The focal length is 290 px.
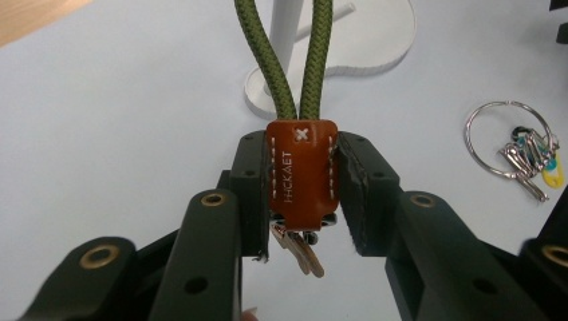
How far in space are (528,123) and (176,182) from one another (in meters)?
0.39

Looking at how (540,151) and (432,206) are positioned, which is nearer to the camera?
(432,206)

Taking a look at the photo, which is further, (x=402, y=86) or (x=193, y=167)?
(x=402, y=86)

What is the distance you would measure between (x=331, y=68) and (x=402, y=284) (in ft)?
0.89

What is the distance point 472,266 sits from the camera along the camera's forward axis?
0.05 meters

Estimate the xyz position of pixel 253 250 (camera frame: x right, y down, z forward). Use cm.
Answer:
(-0.8, 2.4, 7.6)

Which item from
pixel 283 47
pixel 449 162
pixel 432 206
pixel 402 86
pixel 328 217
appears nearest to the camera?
pixel 432 206

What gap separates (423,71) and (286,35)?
204 mm

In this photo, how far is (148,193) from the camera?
253mm

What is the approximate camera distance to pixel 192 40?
309 mm

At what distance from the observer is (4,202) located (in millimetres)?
236

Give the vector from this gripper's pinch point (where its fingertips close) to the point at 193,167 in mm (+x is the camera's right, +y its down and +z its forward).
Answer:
(-88, 11, 159)

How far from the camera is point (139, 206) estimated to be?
249mm

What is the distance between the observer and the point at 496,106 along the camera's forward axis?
335 mm

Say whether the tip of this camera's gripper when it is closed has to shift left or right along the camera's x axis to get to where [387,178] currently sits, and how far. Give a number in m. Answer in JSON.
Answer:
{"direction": "right", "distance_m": 0.021}

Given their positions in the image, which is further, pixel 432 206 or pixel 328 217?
pixel 328 217

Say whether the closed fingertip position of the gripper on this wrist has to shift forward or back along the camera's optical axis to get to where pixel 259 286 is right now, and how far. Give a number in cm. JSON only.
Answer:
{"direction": "forward", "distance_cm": 13.4}

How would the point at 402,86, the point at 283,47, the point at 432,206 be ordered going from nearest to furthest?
1. the point at 432,206
2. the point at 283,47
3. the point at 402,86

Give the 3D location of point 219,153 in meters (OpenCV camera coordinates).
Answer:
(-0.061, -0.007, 0.274)

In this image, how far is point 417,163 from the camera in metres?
0.30

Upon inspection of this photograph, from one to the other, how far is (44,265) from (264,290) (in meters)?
0.17

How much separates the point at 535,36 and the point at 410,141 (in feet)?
0.84

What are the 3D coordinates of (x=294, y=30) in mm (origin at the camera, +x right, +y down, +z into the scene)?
(7, -96, 213)

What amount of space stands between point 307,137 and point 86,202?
23.8 centimetres

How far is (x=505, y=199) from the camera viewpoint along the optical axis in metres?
0.30

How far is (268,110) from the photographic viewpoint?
281 mm

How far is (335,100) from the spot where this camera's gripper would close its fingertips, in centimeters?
21.5
